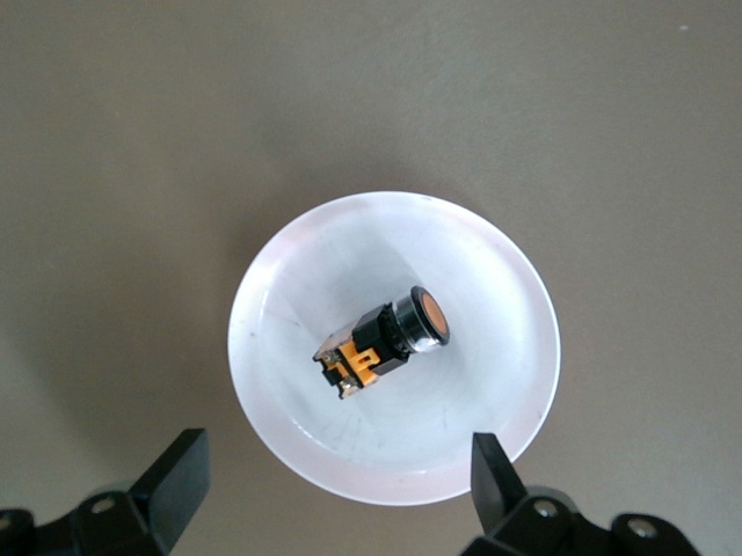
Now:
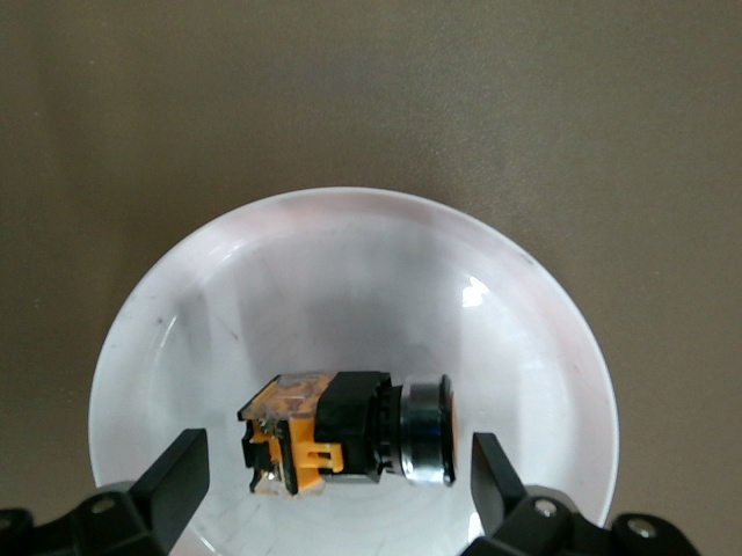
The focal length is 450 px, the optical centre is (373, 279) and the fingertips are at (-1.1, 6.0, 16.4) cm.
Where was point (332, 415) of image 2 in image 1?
[361, 335]
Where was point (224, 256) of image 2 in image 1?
[268, 281]
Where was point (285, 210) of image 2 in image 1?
[287, 238]
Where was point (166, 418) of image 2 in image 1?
[282, 390]
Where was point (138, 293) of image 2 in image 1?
[233, 321]
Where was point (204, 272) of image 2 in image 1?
[262, 295]
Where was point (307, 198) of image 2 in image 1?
[295, 226]
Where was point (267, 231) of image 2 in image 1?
[284, 255]
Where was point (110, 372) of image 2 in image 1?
[240, 373]
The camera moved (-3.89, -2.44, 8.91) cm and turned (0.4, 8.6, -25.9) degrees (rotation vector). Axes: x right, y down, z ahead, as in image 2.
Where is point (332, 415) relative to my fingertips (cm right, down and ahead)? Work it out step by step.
Match in image 1: (361, 335)
Lens distortion: small
With the camera's turn undone = (361, 335) rotated by (-0.4, -8.6, 25.9) degrees = (270, 313)
Parallax in y = 313 - 415 = -102 px
Pixels from centre = 313 - 279 = 34 px
Depth = (focal length * move down - pixels from centre * move ahead) / parallax = (450 * (-2.44) - 34 * 8.91) / (-102) = (-1098 - 302.94) / (-102) = -1400.94 / (-102) = 13.7 cm
Right of the camera = (x - centre x) * depth / focal length = (332 - 373) * 13.7 / 450 = -1.2 cm
Down from the camera = (y - centre y) * depth / focal length = (415 - 279) * 13.7 / 450 = 4.1 cm
Offset = (right, down, depth) - fingertips = (-1.2, 4.1, 13.7) - (-1.1, 6.0, 16.4) = (-0.1, -1.9, -2.7) cm
Would the fingertips close on that exact spot? no
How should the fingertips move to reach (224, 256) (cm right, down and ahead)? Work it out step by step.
Match in image 1: (268, 281)
Lens distortion: small
With the camera's turn undone = (268, 281) rotated by (-0.4, -8.6, 25.9) degrees = (206, 220)
Parallax in y = 220 - 256 = -36 px
Pixels from centre = 220 - 279 = -59 px
Depth = (focal length * move down - pixels from centre * move ahead) / parallax = (450 * (-2.44) - (-59) * 8.91) / (-36) = (-1098 - (-525.69)) / (-36) = -572.31 / (-36) = 15.9 cm
Right of the camera = (x - centre x) * depth / focal length = (224 - 373) * 15.9 / 450 = -5.3 cm
Down from the camera = (y - centre y) * depth / focal length = (256 - 279) * 15.9 / 450 = -0.8 cm
Offset = (right, down, depth) - fingertips = (-5.3, -0.8, 15.9) - (-1.1, 6.0, 16.4) = (-4.2, -6.8, -0.5) cm
Would the fingertips close on that exact spot? no
